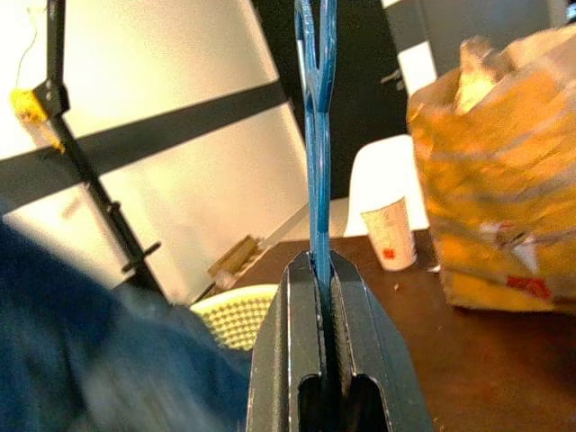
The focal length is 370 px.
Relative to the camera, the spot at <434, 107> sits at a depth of 35 centimetres.
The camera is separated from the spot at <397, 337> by 7 centimetres.
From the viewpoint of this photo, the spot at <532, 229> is 33 centimetres away.
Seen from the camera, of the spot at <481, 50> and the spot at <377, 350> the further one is the spot at <481, 50>.
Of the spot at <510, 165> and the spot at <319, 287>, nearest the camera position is the spot at <319, 287>.
